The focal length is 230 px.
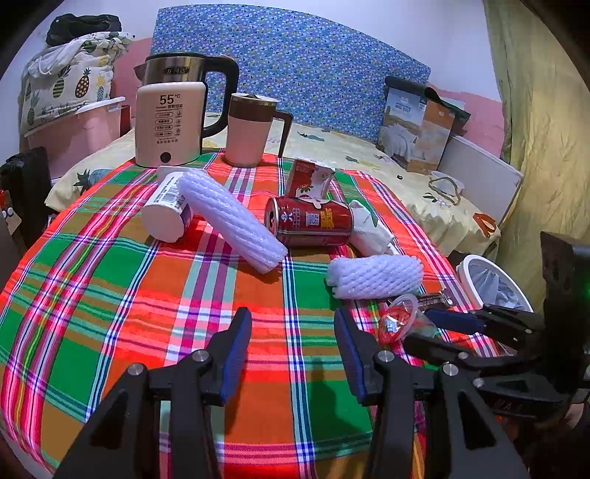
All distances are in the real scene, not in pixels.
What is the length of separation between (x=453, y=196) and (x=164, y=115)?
4.314ft

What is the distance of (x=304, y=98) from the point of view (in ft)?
3.99

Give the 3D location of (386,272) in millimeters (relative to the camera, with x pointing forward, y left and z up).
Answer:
(198, -87, -17)

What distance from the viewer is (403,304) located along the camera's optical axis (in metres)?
0.17

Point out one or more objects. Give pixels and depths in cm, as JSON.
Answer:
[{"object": "bed", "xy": [405, 184], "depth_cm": 87.5}, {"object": "cardboard box", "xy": [420, 133], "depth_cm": 103.7}, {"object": "red can", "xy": [309, 220], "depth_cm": 21.6}, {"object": "red carton", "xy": [308, 181], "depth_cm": 26.6}, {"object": "kettle", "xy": [173, 118], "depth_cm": 29.7}, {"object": "white cup", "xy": [168, 213], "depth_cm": 17.8}]

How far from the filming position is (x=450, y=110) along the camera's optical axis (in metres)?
0.93

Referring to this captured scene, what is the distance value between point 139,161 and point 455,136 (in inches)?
67.12

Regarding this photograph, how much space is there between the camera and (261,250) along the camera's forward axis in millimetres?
186

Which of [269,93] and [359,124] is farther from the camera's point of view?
[359,124]

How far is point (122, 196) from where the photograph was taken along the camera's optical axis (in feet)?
0.80

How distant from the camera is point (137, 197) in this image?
0.827ft

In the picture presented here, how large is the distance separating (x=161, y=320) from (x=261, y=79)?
1.48 m

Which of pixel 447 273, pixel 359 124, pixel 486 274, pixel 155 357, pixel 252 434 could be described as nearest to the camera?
pixel 252 434

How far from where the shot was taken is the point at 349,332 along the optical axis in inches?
3.78

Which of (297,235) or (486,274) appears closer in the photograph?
(297,235)

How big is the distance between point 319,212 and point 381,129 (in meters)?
1.54

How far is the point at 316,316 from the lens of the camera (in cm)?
18.1

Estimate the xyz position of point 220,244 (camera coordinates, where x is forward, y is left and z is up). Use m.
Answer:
(0.220, 0.071, 0.009)
